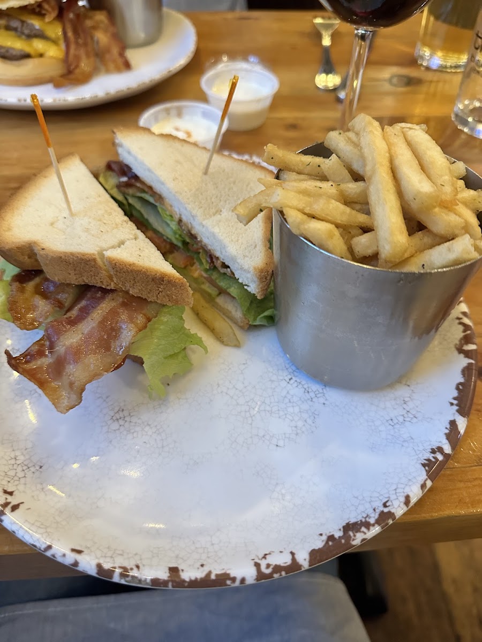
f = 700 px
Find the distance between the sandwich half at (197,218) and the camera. About 421 mm.
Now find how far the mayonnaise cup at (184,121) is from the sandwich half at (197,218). Close to 136 mm.
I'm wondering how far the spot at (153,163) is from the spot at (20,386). I'd say 171 mm.
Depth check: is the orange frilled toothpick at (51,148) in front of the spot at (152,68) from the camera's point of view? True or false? True.
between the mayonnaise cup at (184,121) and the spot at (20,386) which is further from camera Probably the mayonnaise cup at (184,121).
